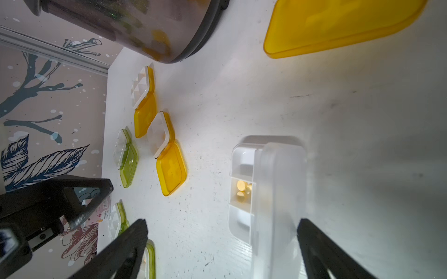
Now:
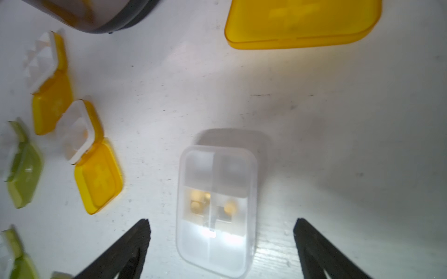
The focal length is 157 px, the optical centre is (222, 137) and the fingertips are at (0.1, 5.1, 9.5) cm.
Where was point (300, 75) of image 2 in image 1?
[340, 73]
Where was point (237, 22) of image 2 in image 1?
[274, 35]
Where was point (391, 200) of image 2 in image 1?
out of view
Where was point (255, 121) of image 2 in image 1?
[294, 121]
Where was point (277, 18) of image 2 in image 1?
[314, 23]
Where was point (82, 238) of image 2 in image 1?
[159, 214]
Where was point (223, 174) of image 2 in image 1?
[263, 167]
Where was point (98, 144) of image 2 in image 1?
[171, 143]
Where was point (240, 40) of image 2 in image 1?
[277, 50]
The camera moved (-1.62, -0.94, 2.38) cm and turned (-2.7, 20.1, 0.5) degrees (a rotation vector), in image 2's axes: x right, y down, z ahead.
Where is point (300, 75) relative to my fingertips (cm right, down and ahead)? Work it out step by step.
Match in image 1: (340, 73)
Lens distortion: small
With the camera's turn undone = (340, 73) rotated by (2.7, -20.1, -0.5) degrees = (270, 75)
Shift in x = 270 - 300 = -30 px
Pixels from centre = 270 - 222 = 48 px
Depth = (focal length * move right - pixels from centre * move ahead) / shift = (157 * (-1.62) - 48 * 2.38) / (-30) = (-254.34 - 114.24) / (-30) = -368.58 / (-30) = 12.3 cm
Right of the camera ≈ 6.2 cm
Down from the camera ≈ -4.6 cm
From the fingertips = (right, down, depth) - fingertips = (6.2, -4.6, 12.3) - (0.1, 5.1, 9.5) = (6.1, -9.7, 2.8) cm
Between the fingers? no
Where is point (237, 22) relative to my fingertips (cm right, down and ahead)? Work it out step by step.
Match in image 1: (274, 35)
Lens distortion: small
With the camera's turn undone = (274, 35) rotated by (2.7, -20.1, -0.5) degrees = (217, 29)
Shift in x = 217 - 237 = -20 px
Pixels from centre = 217 - 222 = -5 px
Depth = (focal length * move right - pixels from centre * move ahead) / shift = (157 * (-1.62) - (-5) * 2.38) / (-20) = (-254.34 - (-11.9)) / (-20) = -242.44 / (-20) = 12.1 cm
Right of the camera ≈ 1.2 cm
Down from the camera ≈ -8.3 cm
From the fingertips = (right, down, depth) - fingertips = (1.2, -8.3, 12.1) - (0.1, 5.1, 9.5) = (1.1, -13.4, 2.6) cm
Between the fingers? no
